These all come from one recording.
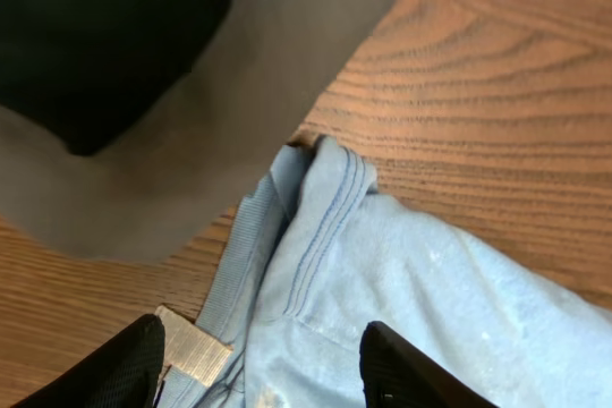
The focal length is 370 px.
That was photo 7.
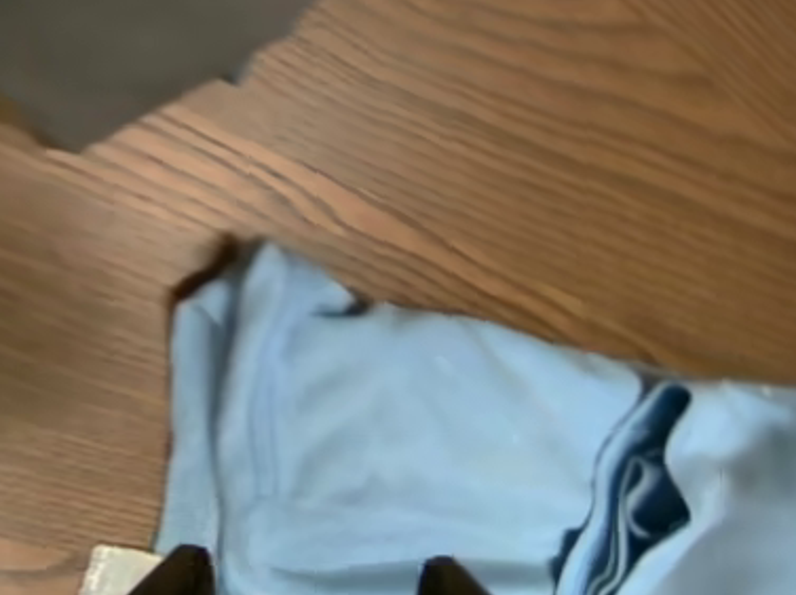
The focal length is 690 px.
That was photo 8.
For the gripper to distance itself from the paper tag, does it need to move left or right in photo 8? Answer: right
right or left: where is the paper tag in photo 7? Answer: left
